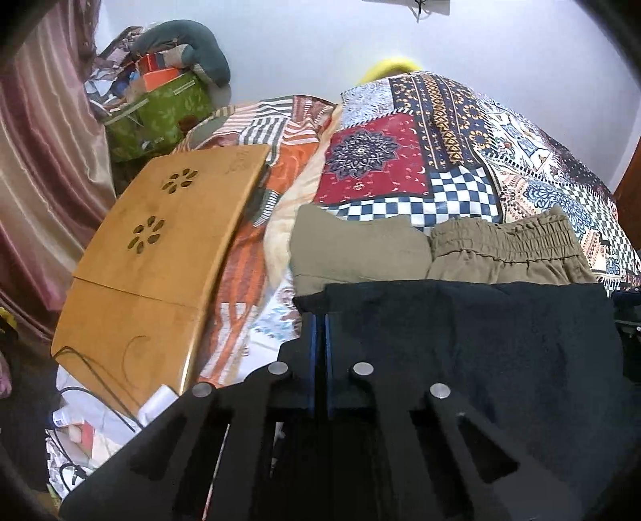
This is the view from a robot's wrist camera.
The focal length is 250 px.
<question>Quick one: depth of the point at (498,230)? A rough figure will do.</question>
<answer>From the lens, the point at (498,230) is about 21 centimetres away.</answer>
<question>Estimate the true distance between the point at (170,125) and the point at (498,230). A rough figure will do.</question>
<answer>The straight-line distance between the point at (170,125) and the point at (498,230) is 123 centimetres.</answer>
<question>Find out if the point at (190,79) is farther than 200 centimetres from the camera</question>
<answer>no</answer>
